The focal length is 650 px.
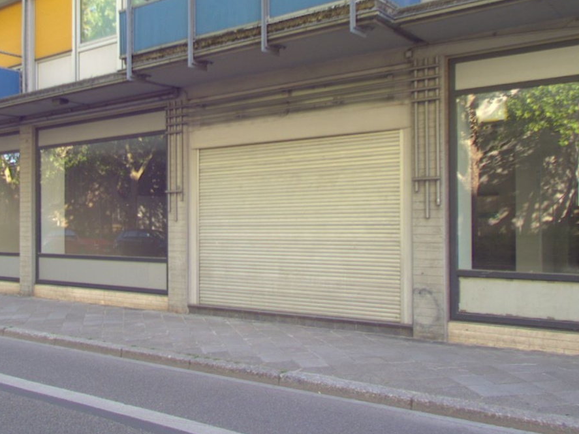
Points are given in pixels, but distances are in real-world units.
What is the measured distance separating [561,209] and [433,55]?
25.8ft

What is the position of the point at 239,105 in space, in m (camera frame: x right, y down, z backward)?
(-0.74, -1.61, -9.69)

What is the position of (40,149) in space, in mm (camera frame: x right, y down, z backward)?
(-4964, -1330, -12407)

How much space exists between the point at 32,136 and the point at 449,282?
27.5ft

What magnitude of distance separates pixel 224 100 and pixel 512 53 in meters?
3.89

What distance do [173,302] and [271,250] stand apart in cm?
196

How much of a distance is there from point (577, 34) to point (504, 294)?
285cm

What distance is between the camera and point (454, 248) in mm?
8426

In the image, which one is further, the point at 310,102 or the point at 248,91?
the point at 248,91

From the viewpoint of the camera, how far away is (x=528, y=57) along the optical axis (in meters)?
7.94

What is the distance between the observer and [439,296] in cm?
828

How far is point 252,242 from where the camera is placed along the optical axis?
9.79 meters

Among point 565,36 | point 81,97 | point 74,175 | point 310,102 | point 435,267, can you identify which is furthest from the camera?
point 74,175

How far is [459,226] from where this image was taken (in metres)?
8.36

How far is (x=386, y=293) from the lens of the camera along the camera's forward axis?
28.8 feet

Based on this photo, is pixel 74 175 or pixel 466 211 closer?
pixel 466 211

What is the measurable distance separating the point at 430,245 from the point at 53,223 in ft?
25.6

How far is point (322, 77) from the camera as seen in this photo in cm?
922

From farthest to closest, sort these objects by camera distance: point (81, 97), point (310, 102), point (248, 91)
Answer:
point (81, 97) → point (248, 91) → point (310, 102)

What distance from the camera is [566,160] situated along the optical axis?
1503cm

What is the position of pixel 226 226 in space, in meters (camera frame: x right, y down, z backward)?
(-0.98, 0.14, -10.06)

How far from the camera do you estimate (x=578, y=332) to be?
7723mm
